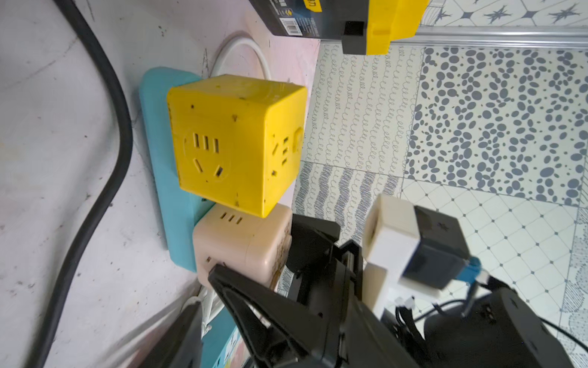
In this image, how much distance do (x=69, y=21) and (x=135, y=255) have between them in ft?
0.472

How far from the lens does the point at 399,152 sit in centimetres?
67.2

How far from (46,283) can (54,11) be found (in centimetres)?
12.9

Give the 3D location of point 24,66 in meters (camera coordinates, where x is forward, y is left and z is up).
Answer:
(0.101, 0.120, 0.049)

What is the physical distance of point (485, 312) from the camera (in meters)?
0.177

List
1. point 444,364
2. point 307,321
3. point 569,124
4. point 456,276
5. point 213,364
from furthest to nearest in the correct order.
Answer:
1. point 569,124
2. point 213,364
3. point 444,364
4. point 307,321
5. point 456,276

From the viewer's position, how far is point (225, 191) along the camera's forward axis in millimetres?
142

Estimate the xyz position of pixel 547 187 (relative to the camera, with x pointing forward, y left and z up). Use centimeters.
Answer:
(59.6, -55.2, -0.7)

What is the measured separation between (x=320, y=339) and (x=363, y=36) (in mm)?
272

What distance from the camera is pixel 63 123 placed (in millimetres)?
120

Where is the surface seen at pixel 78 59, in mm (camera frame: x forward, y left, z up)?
(121, 113, 61)

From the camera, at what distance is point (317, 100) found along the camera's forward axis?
0.728 meters

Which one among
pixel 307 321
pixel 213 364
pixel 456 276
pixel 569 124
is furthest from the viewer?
pixel 569 124

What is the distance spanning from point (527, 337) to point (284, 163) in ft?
0.559

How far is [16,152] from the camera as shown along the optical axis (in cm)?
10.4

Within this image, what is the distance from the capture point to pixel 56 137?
11.9 cm

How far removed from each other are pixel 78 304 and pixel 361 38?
0.330 metres

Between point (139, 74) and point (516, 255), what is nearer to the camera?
point (139, 74)

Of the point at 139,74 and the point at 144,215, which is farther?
the point at 144,215

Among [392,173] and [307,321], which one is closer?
[307,321]

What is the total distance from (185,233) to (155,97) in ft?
0.298

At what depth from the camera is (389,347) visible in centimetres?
7.3

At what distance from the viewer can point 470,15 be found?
58.4 cm
